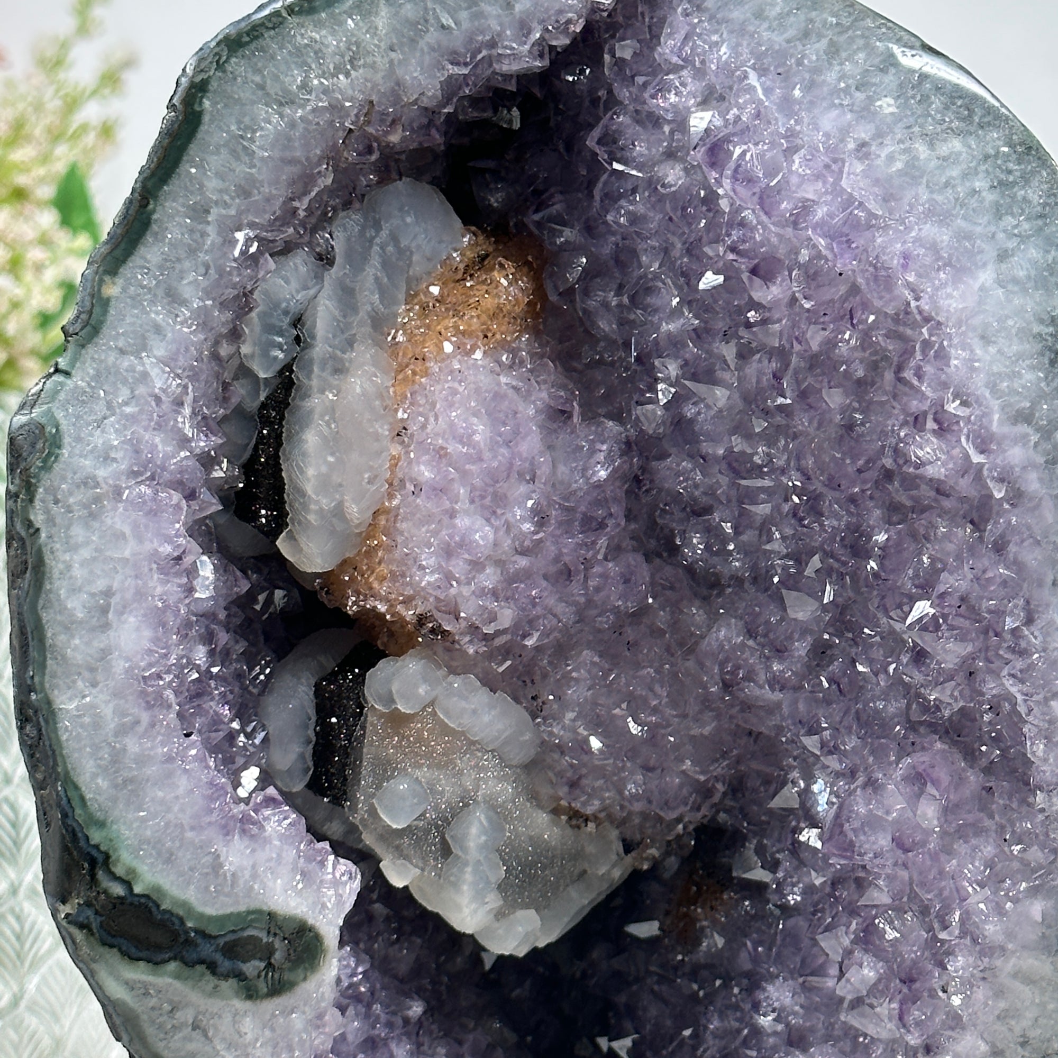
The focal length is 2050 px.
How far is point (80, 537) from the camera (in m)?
0.233
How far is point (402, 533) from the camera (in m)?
0.258
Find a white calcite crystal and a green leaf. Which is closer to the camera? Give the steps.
White calcite crystal: at (354, 370), depth ≈ 25.3 cm
Green leaf: at (76, 203), depth ≈ 40.7 cm
Comparison: 25.3 < 40.7
Closer to the camera: white calcite crystal
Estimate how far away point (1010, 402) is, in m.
0.236
